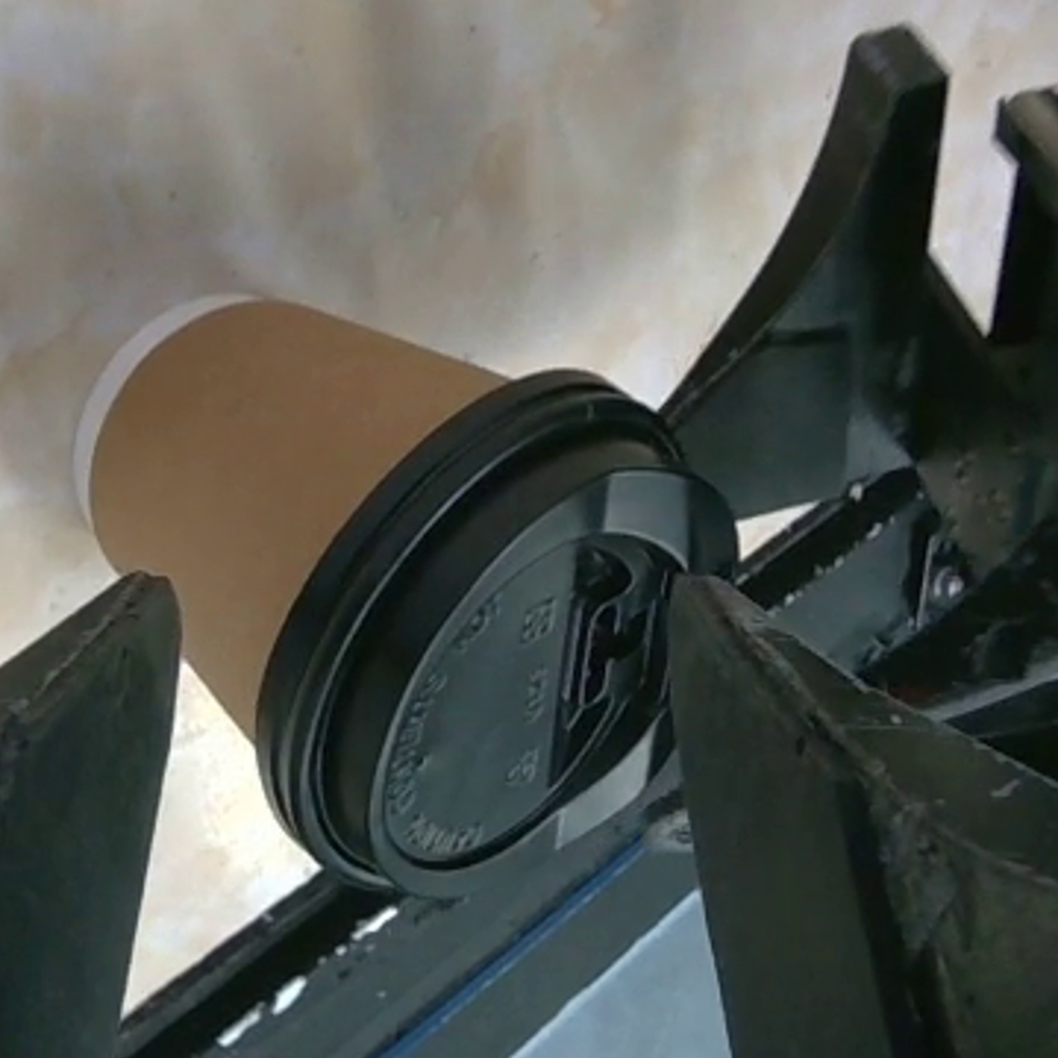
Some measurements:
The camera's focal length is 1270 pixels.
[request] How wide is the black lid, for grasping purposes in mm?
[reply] Around 81 millimeters across.
